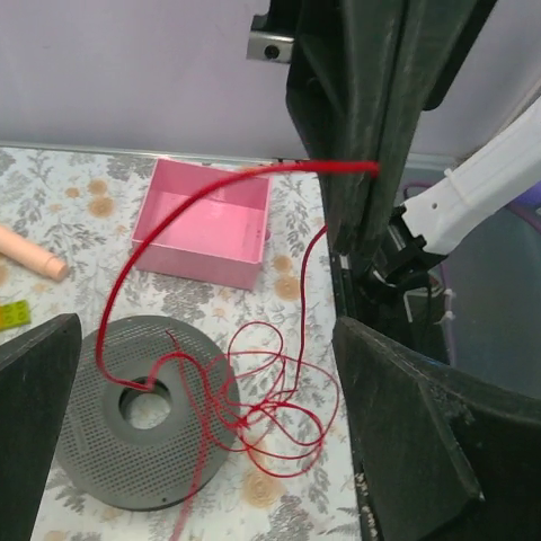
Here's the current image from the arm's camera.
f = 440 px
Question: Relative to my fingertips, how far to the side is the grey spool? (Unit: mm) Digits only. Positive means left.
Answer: 74

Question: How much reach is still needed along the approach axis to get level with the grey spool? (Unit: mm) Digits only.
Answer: 46

